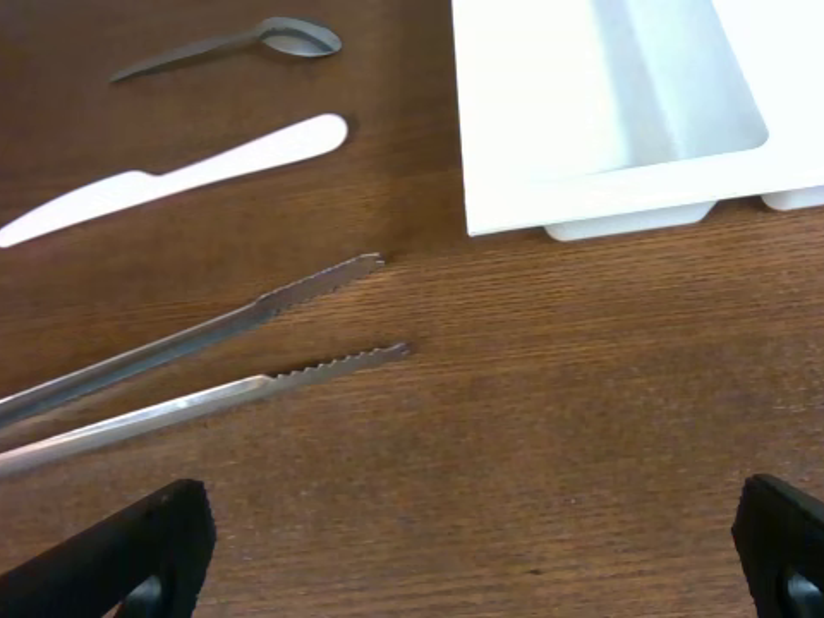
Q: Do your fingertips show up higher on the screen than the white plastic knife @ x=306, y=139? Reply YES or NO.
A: NO.
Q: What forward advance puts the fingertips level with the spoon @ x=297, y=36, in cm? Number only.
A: 25.1
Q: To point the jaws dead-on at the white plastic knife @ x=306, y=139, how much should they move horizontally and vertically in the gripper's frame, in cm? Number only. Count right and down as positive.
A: -7.9, -3.0
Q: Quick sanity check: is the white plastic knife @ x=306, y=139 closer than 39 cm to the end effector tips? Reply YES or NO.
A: YES.
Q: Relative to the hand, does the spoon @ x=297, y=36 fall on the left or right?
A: left
